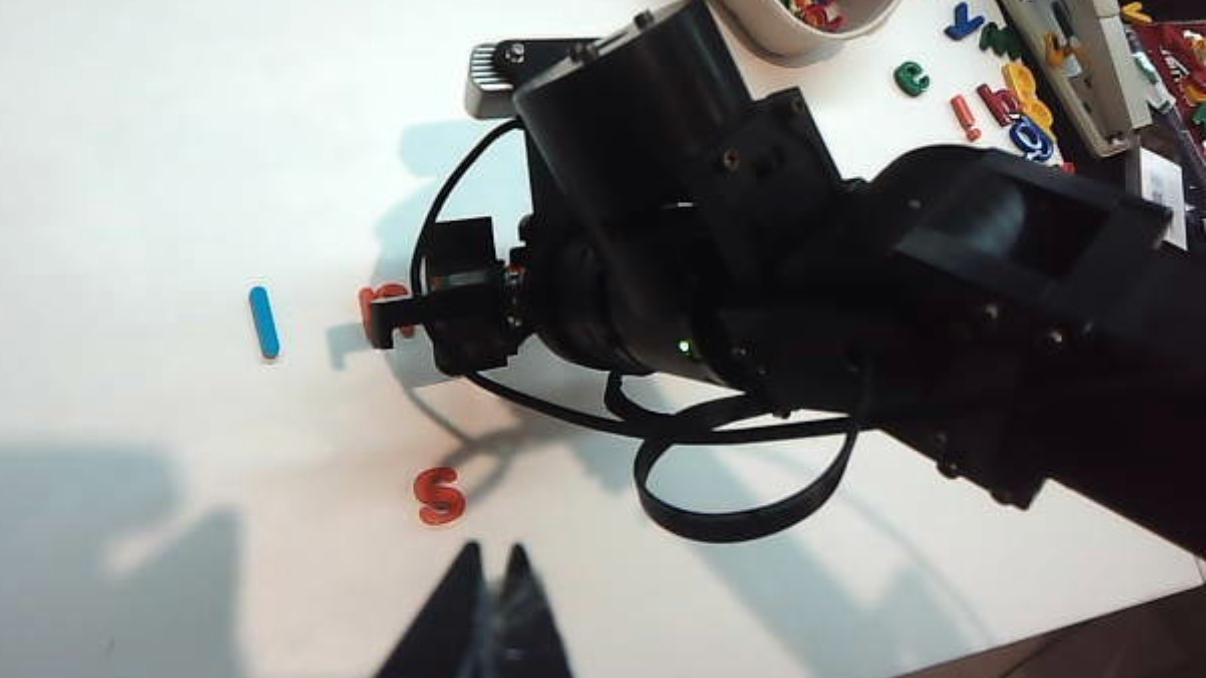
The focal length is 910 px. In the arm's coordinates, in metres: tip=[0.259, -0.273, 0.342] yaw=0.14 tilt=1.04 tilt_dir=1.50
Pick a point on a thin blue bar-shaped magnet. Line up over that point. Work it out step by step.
Thin blue bar-shaped magnet: at (263, 315)
Spot straight below the gripper: (281, 666)
Offset right in the picture ≈ -0.031 m
Offset up in the picture ≈ 0.135 m
Picture right, in the arm's axes = (cos(yaw), sin(yaw)) = (cos(0.14), sin(0.14)) = (0.990, 0.140)
Picture up, in the arm's axes = (-sin(yaw), cos(yaw)) = (-0.140, 0.990)
Move = offset right * picture right + offset up * picture up = -0.031 * (0.990, 0.140) + 0.135 * (-0.140, 0.990) = (-0.050, 0.129) m
Target = tip + move = (0.259, -0.273) + (-0.050, 0.129) = (0.209, -0.144) m
Distance to move = sqrt((-0.050)^2 + 0.129^2) = 0.138 m
Already lined up (within 0.02 m)? 0.138 >= 0.02, so no
